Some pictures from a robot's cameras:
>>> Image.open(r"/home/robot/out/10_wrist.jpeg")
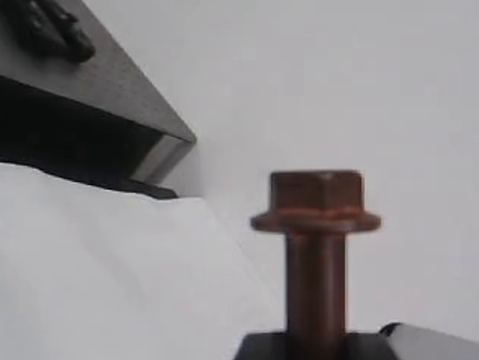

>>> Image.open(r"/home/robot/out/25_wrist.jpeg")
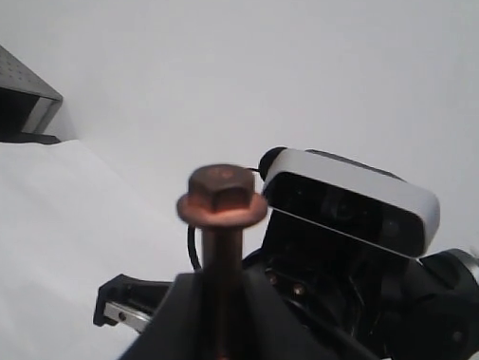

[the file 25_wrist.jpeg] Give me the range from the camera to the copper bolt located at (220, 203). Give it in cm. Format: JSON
{"value_cm": 9.8}
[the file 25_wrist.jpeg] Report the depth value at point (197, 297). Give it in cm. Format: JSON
{"value_cm": 10.0}
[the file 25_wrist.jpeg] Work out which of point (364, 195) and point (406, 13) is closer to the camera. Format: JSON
{"value": "point (364, 195)"}
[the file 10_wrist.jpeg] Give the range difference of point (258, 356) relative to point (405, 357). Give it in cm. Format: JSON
{"value_cm": -10.7}
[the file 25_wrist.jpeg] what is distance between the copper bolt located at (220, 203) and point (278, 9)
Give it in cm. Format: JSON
{"value_cm": 67.9}
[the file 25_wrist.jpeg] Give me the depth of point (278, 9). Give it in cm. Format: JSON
{"value_cm": 72.0}
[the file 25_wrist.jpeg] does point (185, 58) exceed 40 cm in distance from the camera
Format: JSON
{"value": true}
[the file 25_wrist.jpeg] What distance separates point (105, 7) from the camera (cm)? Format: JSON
{"value_cm": 77.6}
